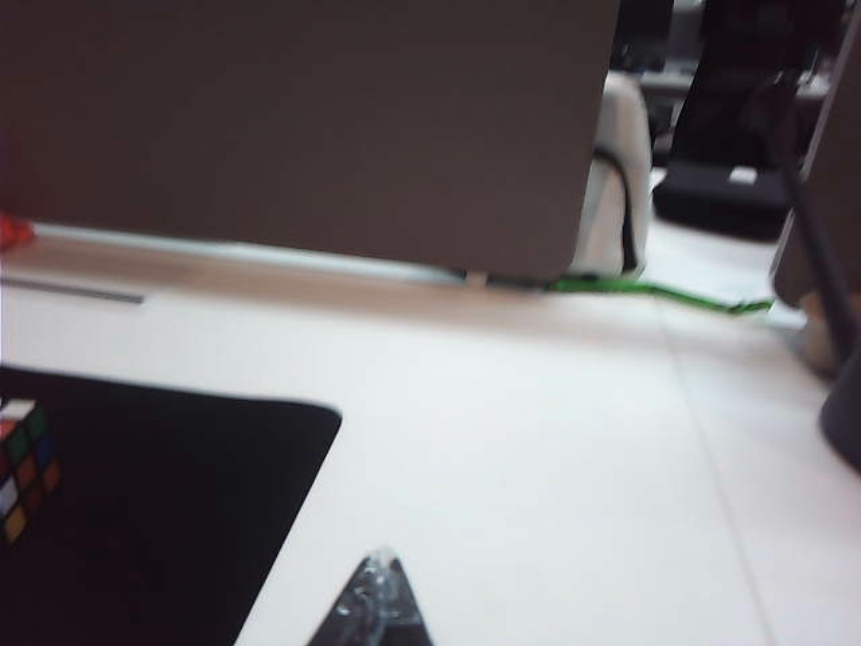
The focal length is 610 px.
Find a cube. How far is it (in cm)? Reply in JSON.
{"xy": [24, 464], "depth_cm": 34.5}
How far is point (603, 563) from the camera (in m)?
0.355
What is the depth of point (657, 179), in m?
1.140
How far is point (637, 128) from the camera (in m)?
0.669
